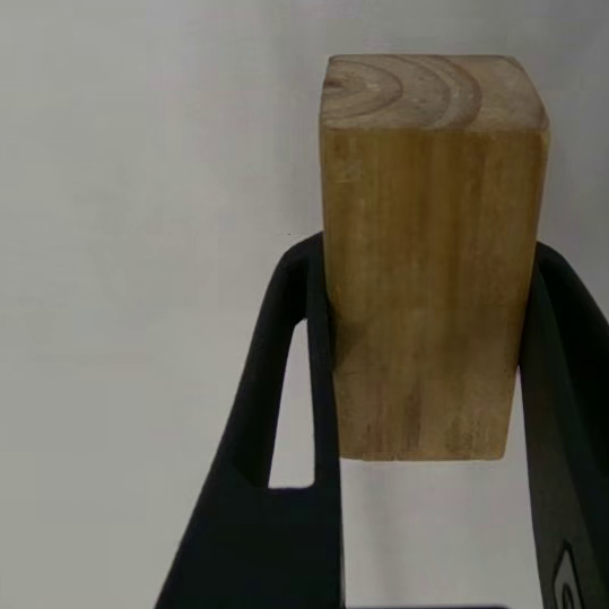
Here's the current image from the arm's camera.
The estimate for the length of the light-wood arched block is 65 mm.
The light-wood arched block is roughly 30 mm across.
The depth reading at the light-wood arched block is 103 mm.
